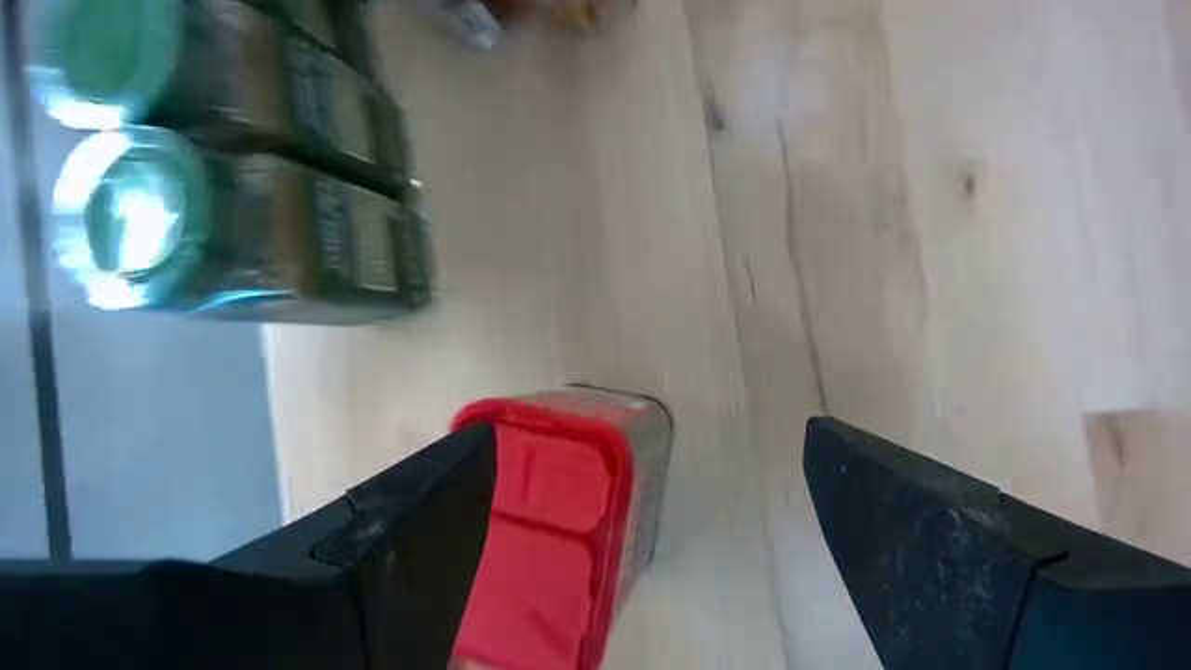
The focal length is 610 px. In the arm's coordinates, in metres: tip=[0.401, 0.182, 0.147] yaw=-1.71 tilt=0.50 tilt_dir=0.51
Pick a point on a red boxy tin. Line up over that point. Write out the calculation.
Red boxy tin: at (585, 436)
Where the gripper would land: (724, 406)
Gap right in the image ≈ -0.020 m
Gap up in the image ≈ -0.002 m
Image right, in the arm's axes = (cos(yaw), sin(yaw)) = (cos(-1.71), sin(-1.71)) = (-0.139, -0.990)
Image up, in the arm's axes = (-sin(yaw), cos(yaw)) = (0.990, -0.139)
Move = gap right * image right + gap up * image up = -0.020 * (-0.139, -0.990) + (-0.002) * (0.990, -0.139) = (0.001, 0.020) m
New position = tip + move = (0.401, 0.182) + (0.001, 0.020) = (0.402, 0.202) m
Length of the move = sqrt(0.001^2 + 0.020^2) = 0.02002 m
Lined up before the move (within 0.02 m)? 0.02002 >= 0.02, so no
